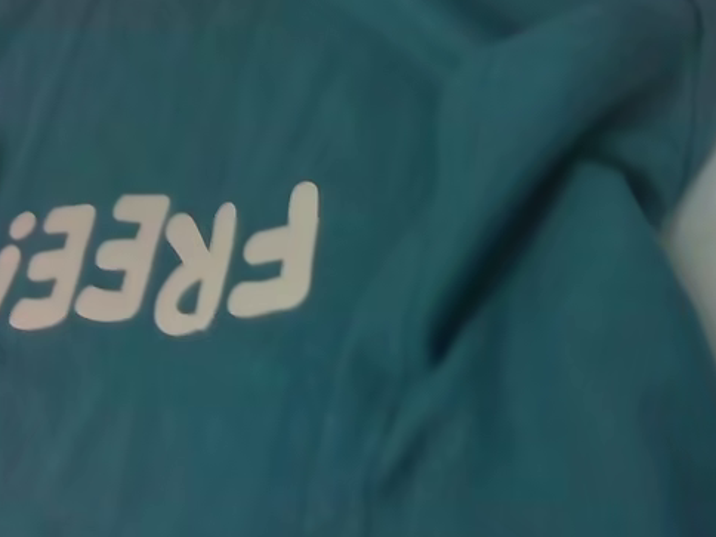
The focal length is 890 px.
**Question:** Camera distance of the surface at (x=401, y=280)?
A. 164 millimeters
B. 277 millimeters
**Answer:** B.

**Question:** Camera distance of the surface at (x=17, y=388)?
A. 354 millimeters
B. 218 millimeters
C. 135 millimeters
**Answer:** A.

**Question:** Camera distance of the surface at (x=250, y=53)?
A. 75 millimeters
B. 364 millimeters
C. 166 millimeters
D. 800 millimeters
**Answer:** B.

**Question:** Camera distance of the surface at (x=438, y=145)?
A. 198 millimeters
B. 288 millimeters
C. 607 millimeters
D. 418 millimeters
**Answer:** B.

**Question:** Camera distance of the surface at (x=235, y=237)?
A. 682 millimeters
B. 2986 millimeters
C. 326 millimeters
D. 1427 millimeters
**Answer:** C.

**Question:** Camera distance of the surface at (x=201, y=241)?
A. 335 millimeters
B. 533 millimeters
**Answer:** A.

